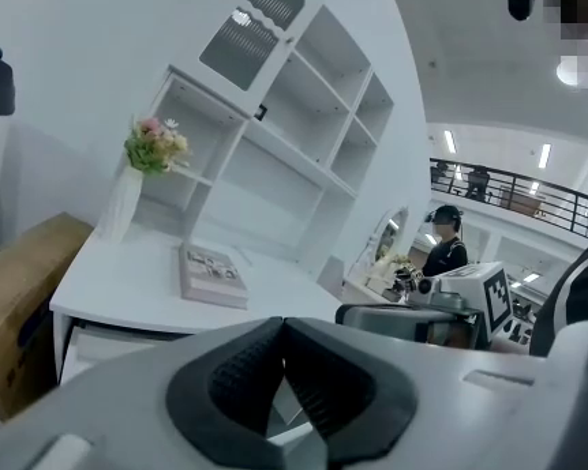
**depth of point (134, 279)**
About 384 millimetres

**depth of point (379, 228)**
About 1869 millimetres

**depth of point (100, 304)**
About 268 millimetres

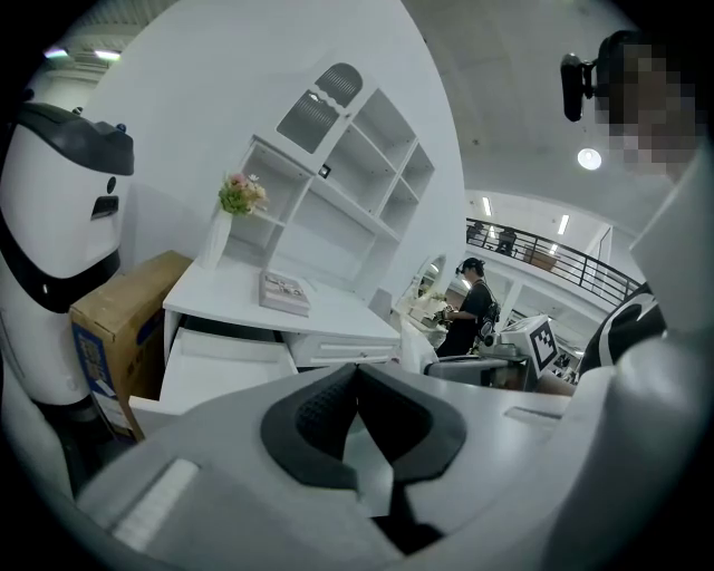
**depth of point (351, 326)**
About 724 millimetres

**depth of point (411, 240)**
About 1578 millimetres

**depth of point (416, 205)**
About 1123 millimetres

